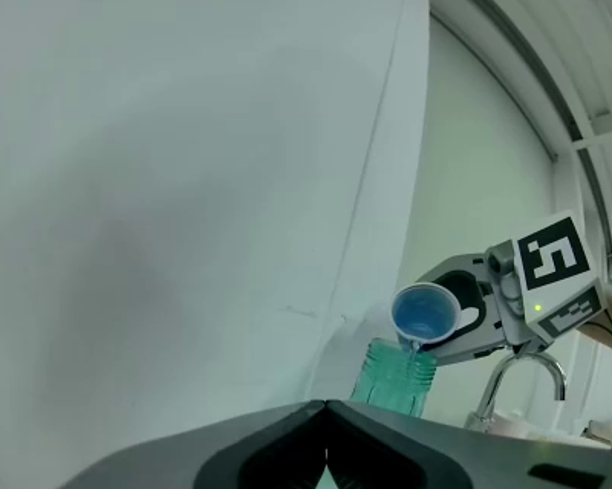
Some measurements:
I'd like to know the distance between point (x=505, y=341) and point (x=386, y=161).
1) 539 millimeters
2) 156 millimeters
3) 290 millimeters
3
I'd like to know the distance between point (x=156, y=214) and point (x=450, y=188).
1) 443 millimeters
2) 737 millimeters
2
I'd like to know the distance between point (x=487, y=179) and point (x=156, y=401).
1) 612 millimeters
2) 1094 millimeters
2
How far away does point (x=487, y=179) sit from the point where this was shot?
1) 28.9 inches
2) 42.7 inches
1
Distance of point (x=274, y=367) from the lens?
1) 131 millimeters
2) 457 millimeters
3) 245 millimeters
3
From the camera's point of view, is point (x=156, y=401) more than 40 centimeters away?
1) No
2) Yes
1
